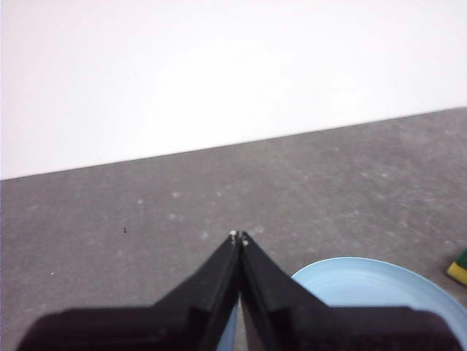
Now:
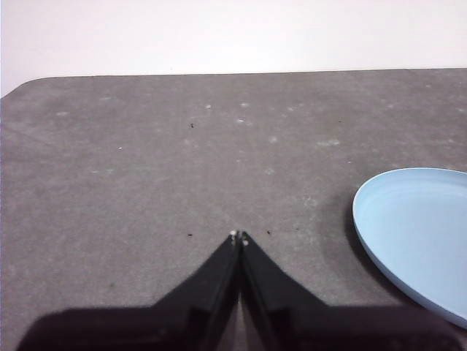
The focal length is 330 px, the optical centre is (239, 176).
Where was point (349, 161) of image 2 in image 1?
[272, 251]
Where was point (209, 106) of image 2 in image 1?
[141, 201]
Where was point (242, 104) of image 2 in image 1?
[173, 194]
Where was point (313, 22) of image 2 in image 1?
[230, 103]
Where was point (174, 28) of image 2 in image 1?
[98, 123]
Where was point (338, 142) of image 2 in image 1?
[263, 228]
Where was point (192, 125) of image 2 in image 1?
[125, 229]
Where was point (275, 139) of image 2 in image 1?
[206, 234]
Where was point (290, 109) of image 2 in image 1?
[218, 194]
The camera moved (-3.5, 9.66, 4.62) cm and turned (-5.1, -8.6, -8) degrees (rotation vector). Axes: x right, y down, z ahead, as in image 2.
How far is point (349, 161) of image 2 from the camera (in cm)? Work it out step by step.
In image 1: (272, 251)
Lens distortion: small
Without the rotation = (272, 251) rotated by (5.1, 8.6, 8) degrees = (313, 229)
Disparity in y = 229 - 161 = 68 px
Pixels from centre = 229 - 176 = 53 px
Depth = (focal length * move down - pixels from centre * move ahead) / disparity = (330 * 9.66 - 53 * 4.62) / 68 = (3187.8 - 244.86) / 68 = 2942.94 / 68 = 43.3 cm
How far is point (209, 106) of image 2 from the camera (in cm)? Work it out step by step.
In image 1: (141, 201)
Lens distortion: small
Without the rotation = (141, 201) rotated by (5.1, 8.6, 8) degrees = (193, 161)
Disparity in y = 161 - 106 = 55 px
Pixels from centre = 161 - 176 = -15 px
Depth = (focal length * move down - pixels from centre * move ahead) / disparity = (330 * 9.66 - (-15) * 4.62) / 55 = (3187.8 - (-69.3)) / 55 = 3257.1 / 55 = 59.2 cm
